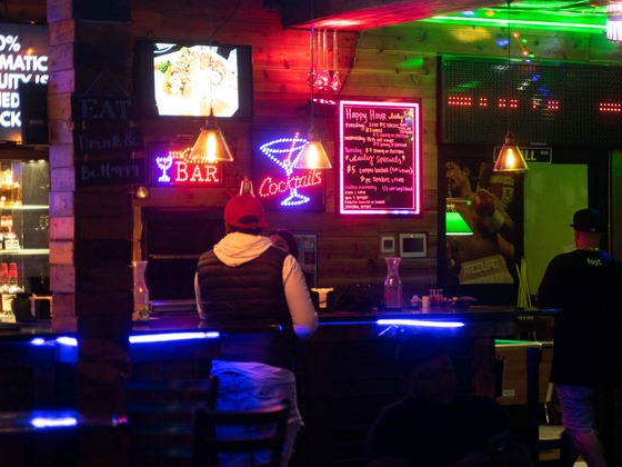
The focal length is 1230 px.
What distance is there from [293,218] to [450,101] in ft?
5.66

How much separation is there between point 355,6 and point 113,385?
4178mm

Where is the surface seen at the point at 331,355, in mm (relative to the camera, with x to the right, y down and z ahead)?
(126, 745, 7507)

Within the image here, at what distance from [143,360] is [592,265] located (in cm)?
253

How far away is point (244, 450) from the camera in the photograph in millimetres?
4429

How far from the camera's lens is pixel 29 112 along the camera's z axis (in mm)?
5615

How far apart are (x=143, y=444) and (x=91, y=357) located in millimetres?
591

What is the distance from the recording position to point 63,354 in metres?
5.89

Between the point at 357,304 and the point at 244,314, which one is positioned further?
the point at 357,304

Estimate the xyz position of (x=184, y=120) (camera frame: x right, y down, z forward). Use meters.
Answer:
(-0.96, -0.86, 9.37)

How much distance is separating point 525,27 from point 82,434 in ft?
23.8

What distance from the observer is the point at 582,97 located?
10.8 meters

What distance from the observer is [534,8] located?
1005cm

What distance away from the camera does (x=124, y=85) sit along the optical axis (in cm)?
552

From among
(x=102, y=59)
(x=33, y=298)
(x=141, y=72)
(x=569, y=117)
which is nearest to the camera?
(x=102, y=59)

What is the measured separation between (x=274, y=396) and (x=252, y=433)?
266 mm

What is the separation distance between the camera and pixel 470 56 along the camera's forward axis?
10423 mm

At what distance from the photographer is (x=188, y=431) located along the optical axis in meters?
5.03

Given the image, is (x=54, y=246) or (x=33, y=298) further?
(x=33, y=298)

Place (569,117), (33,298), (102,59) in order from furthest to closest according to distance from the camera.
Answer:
(569,117) > (33,298) > (102,59)

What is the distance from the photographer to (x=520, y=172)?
35.4ft

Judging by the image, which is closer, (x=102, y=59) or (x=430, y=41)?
(x=102, y=59)

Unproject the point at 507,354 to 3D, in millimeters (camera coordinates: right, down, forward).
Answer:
(1433, 881, 8929)
